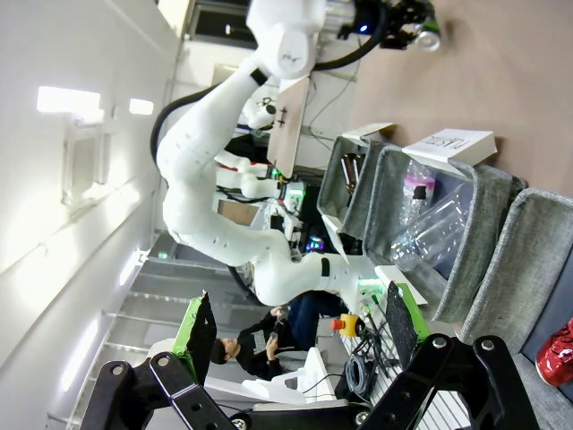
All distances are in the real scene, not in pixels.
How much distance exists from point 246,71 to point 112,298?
433.1cm

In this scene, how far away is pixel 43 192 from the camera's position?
209.3 centimetres

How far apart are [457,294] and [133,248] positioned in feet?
16.40

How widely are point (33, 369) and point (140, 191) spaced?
306.5 centimetres

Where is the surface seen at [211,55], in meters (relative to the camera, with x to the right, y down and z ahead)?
(-1.267, -2.786, 4.936)

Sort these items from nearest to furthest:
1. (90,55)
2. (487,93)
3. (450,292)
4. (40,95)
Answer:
(450,292), (487,93), (40,95), (90,55)

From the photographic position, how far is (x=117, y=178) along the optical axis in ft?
12.00

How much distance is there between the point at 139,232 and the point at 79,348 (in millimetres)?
2242

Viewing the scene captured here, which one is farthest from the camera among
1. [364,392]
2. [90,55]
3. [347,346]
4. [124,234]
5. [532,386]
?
[124,234]

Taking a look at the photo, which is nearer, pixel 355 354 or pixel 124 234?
pixel 355 354

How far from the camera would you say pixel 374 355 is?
0.91 m

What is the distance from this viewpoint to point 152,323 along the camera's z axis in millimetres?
3887

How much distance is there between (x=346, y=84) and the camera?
2178 millimetres

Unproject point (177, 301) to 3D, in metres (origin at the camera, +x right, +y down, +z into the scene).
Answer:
(-1.490, 1.098, 4.207)

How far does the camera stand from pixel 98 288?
11.579 ft

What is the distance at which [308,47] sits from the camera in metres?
0.52

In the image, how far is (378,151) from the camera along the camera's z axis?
2.138ft

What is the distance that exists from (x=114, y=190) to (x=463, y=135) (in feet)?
13.02

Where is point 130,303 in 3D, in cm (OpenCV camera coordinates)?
(-217.0, 113.9, 407.7)

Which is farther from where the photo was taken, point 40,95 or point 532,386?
point 40,95

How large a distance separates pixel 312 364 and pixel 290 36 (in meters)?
1.14

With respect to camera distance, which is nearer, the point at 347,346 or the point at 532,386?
the point at 532,386

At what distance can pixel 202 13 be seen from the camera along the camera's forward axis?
15.312 ft
